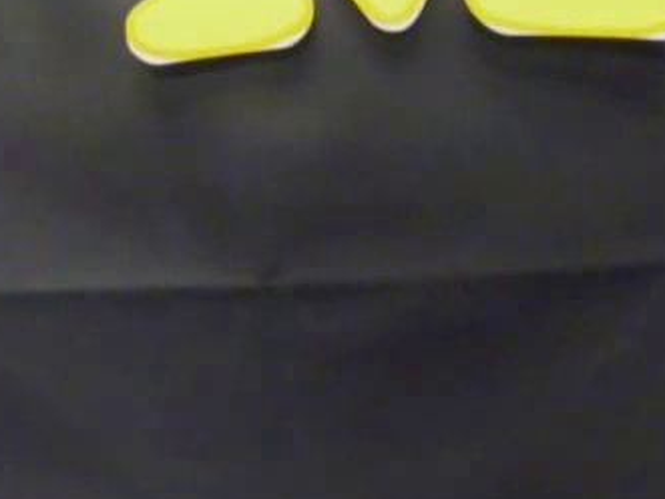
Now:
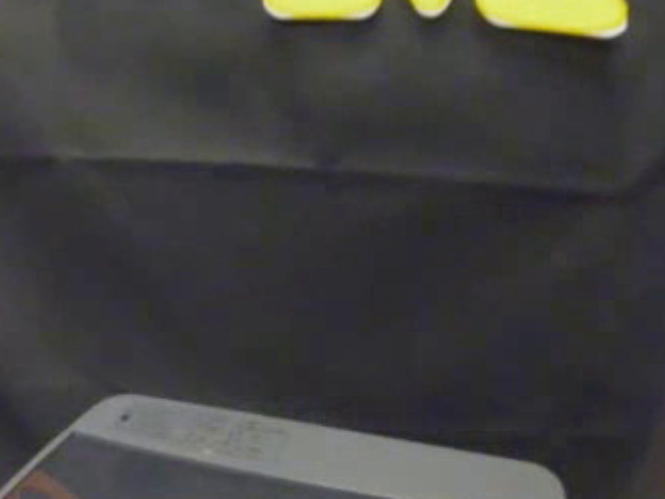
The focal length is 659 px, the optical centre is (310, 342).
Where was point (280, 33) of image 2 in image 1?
[163, 87]
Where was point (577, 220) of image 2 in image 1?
[633, 305]
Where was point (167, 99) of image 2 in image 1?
[27, 201]
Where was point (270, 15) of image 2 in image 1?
[142, 61]
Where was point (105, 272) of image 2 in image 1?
[9, 432]
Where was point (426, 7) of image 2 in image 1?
[387, 17]
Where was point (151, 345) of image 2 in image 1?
out of view
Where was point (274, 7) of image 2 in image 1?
[145, 48]
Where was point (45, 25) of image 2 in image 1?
out of view
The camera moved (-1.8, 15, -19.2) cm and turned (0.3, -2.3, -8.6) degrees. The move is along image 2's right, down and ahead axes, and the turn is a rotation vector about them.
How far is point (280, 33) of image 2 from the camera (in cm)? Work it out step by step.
In image 1: (163, 87)
Lens distortion: too large to triangulate
Estimated depth: about 58.3 cm
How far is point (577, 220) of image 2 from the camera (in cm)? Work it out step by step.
In image 1: (633, 305)
Lens distortion: too large to triangulate
Estimated depth: about 61.8 cm
